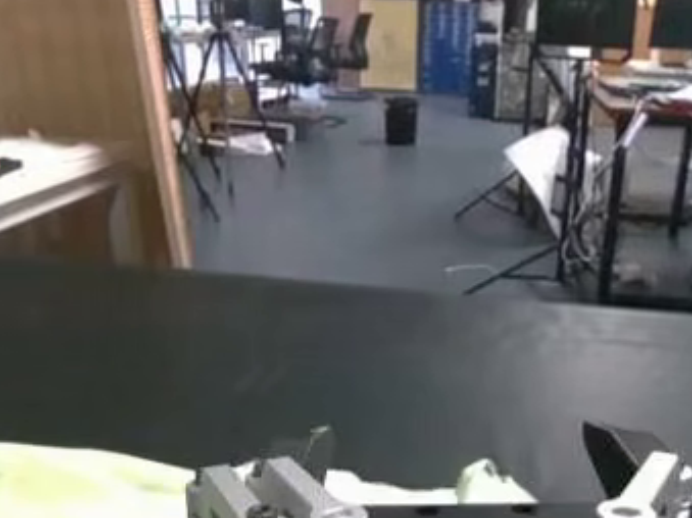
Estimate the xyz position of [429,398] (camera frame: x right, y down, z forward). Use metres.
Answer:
(0.058, 0.096, 0.454)

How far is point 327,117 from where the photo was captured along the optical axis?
5.981 metres

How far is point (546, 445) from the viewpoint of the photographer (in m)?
0.399

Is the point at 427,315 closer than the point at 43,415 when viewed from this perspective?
No

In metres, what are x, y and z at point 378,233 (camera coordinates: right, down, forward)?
(0.166, -0.121, 3.261)

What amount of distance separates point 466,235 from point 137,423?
287.2 centimetres

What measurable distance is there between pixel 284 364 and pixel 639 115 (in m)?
1.732

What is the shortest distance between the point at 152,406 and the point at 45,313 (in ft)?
0.646

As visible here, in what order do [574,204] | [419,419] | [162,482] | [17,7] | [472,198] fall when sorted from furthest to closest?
1. [472,198]
2. [574,204]
3. [17,7]
4. [419,419]
5. [162,482]

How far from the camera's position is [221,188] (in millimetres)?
4066

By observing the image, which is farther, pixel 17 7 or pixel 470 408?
pixel 17 7

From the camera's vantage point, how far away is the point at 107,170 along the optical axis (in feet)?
4.044

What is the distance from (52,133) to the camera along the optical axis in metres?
1.585

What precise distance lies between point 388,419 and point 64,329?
0.965 feet

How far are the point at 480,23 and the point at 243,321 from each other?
7.032 m

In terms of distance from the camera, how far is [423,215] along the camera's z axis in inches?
138.72

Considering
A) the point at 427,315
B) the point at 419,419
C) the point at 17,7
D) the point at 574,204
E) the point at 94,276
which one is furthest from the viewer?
the point at 574,204

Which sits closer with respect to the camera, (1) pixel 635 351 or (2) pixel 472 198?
(1) pixel 635 351

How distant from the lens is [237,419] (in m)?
0.444

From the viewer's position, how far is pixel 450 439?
1.350ft

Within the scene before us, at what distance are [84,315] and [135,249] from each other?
0.792m

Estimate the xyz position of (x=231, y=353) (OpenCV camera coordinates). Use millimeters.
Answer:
(-85, 73, 526)

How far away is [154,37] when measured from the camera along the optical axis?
46.47 inches
